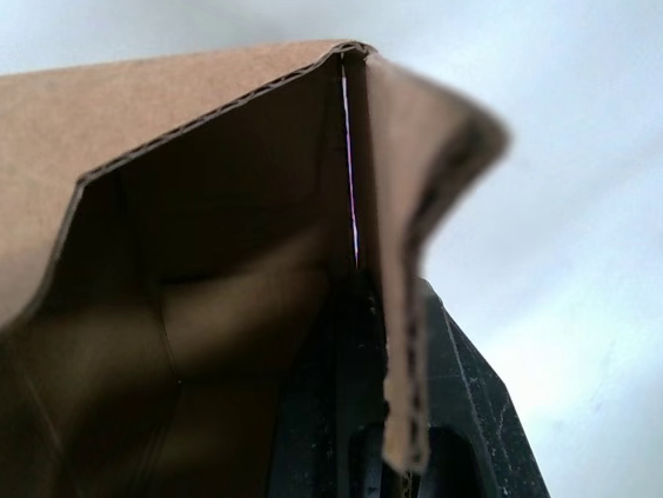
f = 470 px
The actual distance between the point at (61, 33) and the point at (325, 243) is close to 4.2 inches.
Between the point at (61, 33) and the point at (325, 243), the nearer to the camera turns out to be the point at (325, 243).
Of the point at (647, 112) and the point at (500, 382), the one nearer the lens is the point at (500, 382).
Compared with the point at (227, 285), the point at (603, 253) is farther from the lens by 1.9 inches.
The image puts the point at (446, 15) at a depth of 5.7 inches.
